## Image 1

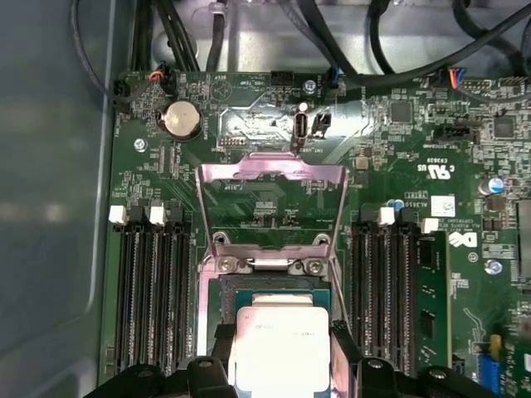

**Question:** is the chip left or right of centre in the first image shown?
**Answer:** right

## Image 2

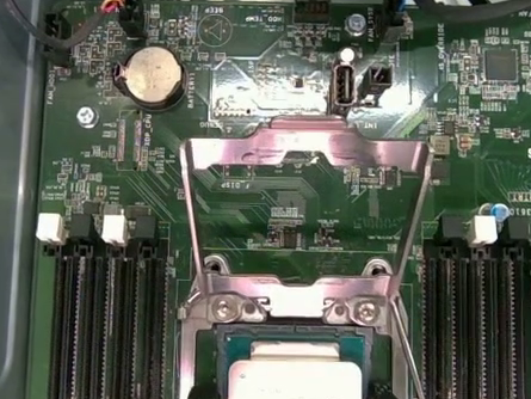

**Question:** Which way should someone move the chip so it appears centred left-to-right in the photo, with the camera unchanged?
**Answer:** left

